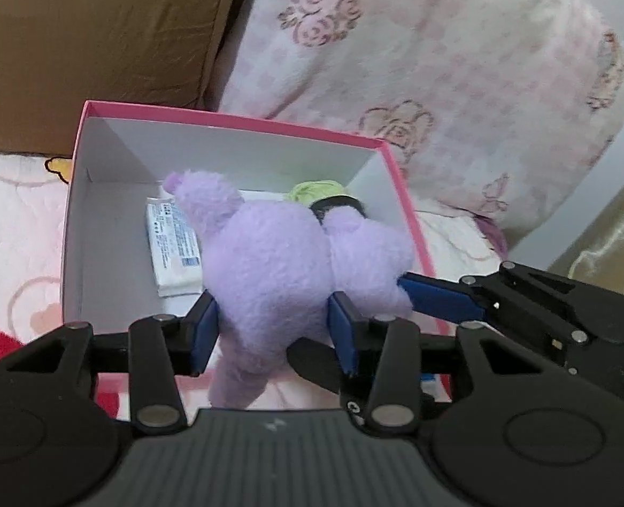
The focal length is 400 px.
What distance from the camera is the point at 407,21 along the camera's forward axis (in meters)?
0.321

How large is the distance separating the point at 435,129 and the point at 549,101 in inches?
6.69

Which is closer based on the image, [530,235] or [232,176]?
[232,176]

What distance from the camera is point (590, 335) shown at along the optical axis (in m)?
0.137

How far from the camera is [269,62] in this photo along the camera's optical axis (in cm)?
33.7

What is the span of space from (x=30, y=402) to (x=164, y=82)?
1.019ft

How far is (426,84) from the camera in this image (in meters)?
0.392

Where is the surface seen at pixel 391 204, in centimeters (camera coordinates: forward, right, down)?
(38.8, 7.9, -4.8)

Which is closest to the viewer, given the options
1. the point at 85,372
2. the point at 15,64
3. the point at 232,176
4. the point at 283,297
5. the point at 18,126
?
the point at 85,372

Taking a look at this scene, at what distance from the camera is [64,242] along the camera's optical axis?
20.9 cm

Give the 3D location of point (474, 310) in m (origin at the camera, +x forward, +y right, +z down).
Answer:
(0.171, 0.074, 0.027)

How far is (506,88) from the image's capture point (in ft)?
1.329

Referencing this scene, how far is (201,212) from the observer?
0.143 metres

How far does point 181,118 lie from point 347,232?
200 mm

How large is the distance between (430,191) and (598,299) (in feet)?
1.241

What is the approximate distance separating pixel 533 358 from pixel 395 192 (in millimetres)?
318

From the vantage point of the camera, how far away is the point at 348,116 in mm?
401

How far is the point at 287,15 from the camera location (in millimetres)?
308

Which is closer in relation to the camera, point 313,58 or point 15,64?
point 15,64

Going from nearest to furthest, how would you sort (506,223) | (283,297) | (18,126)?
(283,297) → (18,126) → (506,223)

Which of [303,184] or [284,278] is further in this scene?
[303,184]

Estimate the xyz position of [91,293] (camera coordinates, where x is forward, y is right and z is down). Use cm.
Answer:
(30.2, -18.6, 3.8)

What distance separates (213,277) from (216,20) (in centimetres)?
25.7
